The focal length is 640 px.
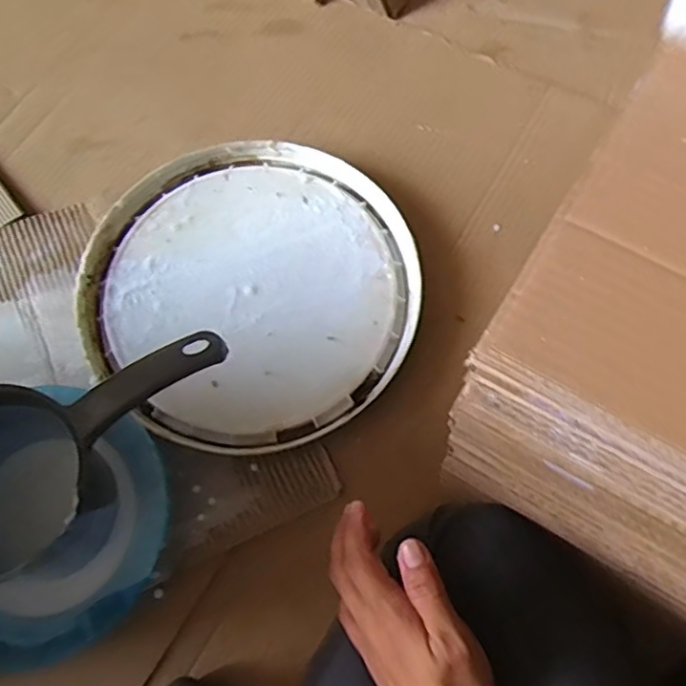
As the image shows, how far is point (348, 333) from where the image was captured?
0.591m

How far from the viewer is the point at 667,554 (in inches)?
15.77

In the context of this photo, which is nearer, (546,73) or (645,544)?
(645,544)

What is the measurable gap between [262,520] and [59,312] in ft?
0.925

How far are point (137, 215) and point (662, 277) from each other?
493 millimetres

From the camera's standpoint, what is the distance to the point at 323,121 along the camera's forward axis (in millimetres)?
696

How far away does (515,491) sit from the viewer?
0.451 m

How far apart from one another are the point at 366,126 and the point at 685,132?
0.393 meters

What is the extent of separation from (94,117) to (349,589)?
571mm

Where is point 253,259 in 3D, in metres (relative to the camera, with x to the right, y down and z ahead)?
(-0.087, -0.081, 0.618)

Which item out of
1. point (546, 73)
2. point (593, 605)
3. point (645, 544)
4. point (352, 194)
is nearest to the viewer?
point (645, 544)

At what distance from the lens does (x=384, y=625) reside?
0.370 metres

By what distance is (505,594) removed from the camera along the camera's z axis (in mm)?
425

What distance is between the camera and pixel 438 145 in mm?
680

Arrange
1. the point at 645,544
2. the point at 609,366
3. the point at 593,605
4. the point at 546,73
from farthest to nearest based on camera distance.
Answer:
1. the point at 546,73
2. the point at 593,605
3. the point at 645,544
4. the point at 609,366

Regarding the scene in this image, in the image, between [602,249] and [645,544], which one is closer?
[602,249]

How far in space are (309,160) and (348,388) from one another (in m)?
0.239

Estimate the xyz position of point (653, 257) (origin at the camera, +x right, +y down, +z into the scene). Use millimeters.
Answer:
(158, -44, 325)

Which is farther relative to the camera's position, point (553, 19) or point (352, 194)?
point (553, 19)

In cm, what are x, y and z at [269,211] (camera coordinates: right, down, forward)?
(-7.3, -13.0, 63.3)

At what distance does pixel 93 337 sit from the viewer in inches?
23.11

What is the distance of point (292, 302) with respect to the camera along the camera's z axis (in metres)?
0.603

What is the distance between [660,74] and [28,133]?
613 millimetres
